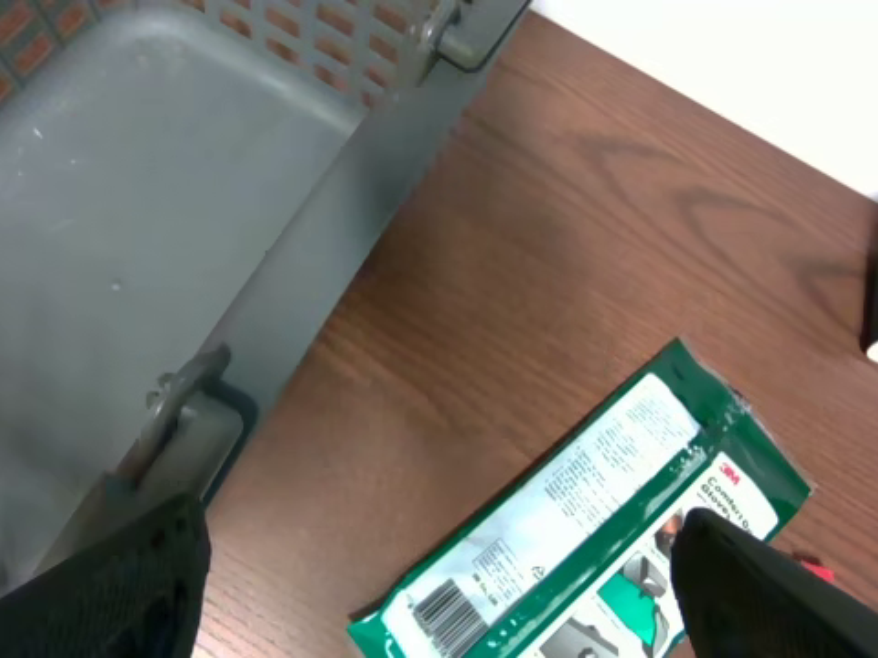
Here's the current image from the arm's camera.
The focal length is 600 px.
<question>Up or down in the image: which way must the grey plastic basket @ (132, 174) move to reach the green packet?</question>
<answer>down</answer>
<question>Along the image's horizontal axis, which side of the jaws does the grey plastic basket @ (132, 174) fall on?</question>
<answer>left</answer>
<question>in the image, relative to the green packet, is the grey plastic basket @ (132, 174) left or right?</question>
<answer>left</answer>
